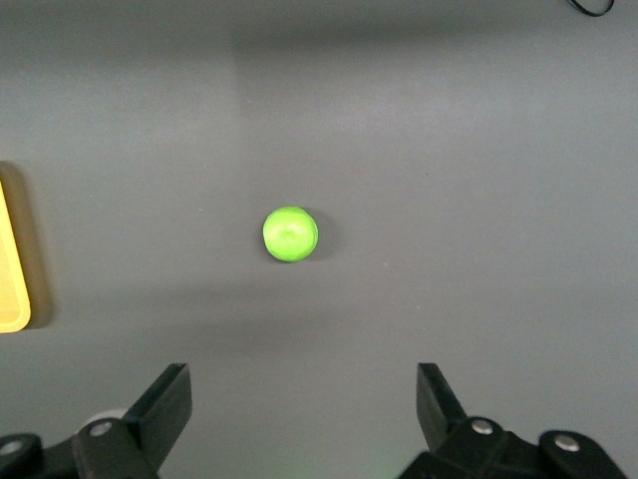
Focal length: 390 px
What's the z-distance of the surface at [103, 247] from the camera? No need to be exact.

593 mm

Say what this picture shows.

A bright green, round object sits on a plain grey surface in front of two black gripper fingers, with part of a yellow object at the left edge.

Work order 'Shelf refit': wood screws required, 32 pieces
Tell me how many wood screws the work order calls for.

The work order calls for 32 wood screws.

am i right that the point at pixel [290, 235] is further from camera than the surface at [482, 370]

No

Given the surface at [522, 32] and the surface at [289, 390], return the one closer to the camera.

The surface at [522, 32]

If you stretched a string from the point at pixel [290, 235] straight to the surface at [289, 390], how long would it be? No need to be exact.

279 mm

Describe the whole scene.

A smooth grey surface fills the view, with a bright green, ball-like object resting near the middle. Part of a yellow object with a rounded corner shows at the left edge, and a bit of thin black cord or loop is at the top right. Two black gripper fingers with metal screws reach in from the bottom.

